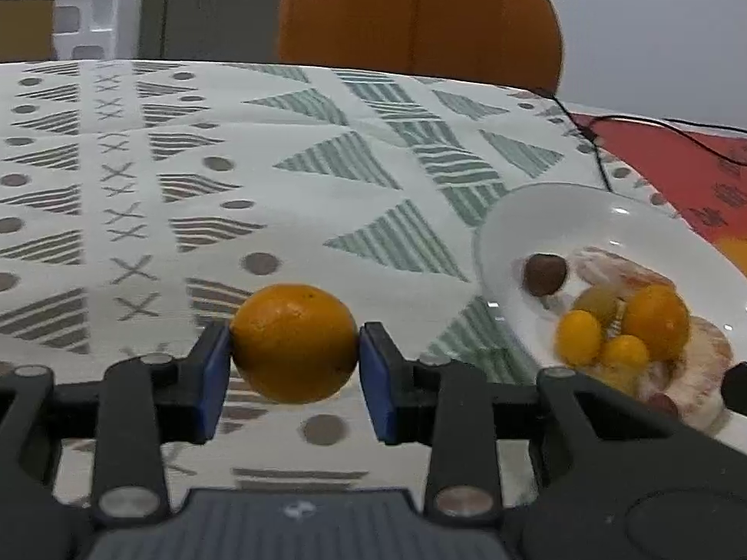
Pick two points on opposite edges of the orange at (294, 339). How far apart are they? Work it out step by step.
Real size: about 3.1 cm
Opposite edges: (294, 284), (294, 404)
Size in pixels = 404 - 284 = 120 px
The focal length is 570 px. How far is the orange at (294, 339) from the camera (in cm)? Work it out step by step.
Distance from the camera = focal length * real size / size in pixels = 570 * 3.1 / 120 = 14.7 cm
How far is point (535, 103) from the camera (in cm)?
54.3
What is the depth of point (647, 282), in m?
0.279
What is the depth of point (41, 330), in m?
0.218
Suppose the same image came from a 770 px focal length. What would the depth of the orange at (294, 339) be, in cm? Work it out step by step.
Distance from the camera = focal length * real size / size in pixels = 770 * 3.1 / 120 = 19.9 cm
